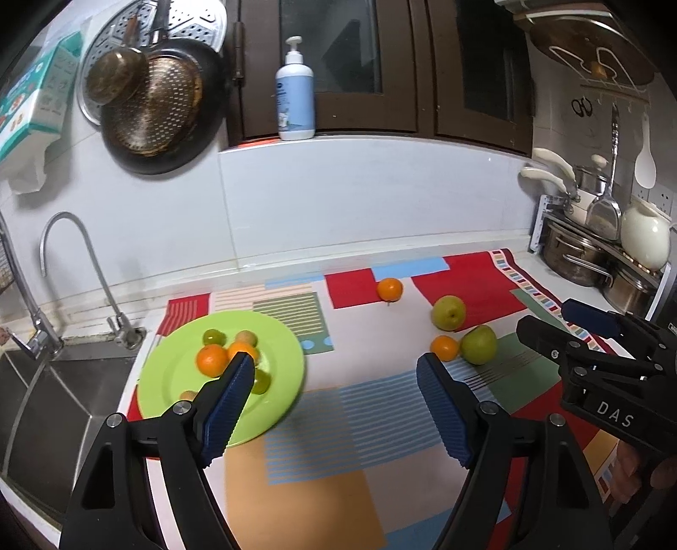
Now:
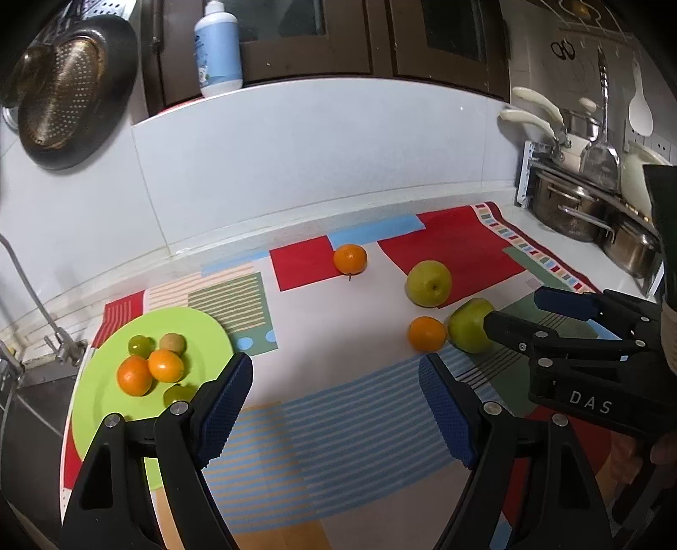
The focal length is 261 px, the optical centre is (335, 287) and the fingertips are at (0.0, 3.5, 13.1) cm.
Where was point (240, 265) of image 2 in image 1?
[300, 284]
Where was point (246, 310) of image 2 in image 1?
[306, 320]
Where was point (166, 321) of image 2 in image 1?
[235, 320]
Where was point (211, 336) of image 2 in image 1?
[280, 336]
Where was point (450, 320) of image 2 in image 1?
[462, 340]
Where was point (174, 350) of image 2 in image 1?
[250, 343]
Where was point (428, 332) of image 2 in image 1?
[446, 346]
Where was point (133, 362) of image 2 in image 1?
[215, 349]
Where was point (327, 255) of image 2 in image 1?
[371, 284]
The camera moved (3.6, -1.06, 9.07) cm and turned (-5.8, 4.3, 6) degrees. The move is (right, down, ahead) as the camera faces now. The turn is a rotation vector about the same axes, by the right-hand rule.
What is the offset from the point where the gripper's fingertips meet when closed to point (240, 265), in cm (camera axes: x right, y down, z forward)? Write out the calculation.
In image 1: (300, 284)
Lens distortion: too large to triangulate
Depth ~ 35.0 cm
Right of the camera ~ -13.3 cm
Down from the camera ~ -3.0 cm
Offset = (right, down, depth) - fingertips = (-13.3, -3.0, 35.0) - (0.0, 3.5, 13.1) = (-13.3, -6.5, 21.9) cm
Is that point where the fingertips would close? no
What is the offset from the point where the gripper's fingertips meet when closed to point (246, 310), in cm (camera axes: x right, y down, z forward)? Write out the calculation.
In image 1: (306, 320)
Lens distortion: too large to triangulate
Depth ~ 29.1 cm
Right of the camera ~ -10.4 cm
Down from the camera ~ 2.7 cm
Offset = (right, down, depth) - fingertips = (-10.4, 2.7, 29.1) - (0.0, 3.5, 13.1) = (-10.4, -0.8, 16.0) cm
Is that point where the fingertips would close? no
